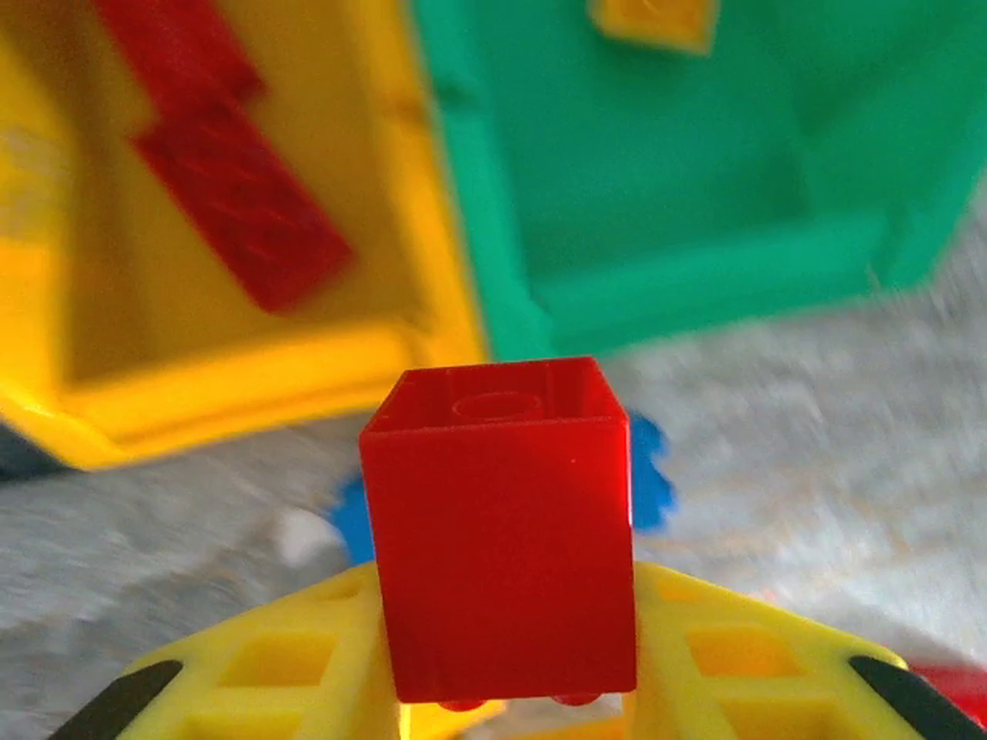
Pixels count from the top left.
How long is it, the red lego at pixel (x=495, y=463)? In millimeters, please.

49

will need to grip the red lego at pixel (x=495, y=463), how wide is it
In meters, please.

0.031

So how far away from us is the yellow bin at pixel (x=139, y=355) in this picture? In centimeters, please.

19.0

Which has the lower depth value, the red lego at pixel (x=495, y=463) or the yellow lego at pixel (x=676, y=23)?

red lego

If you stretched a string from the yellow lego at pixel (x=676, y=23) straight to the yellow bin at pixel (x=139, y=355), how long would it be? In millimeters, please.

190

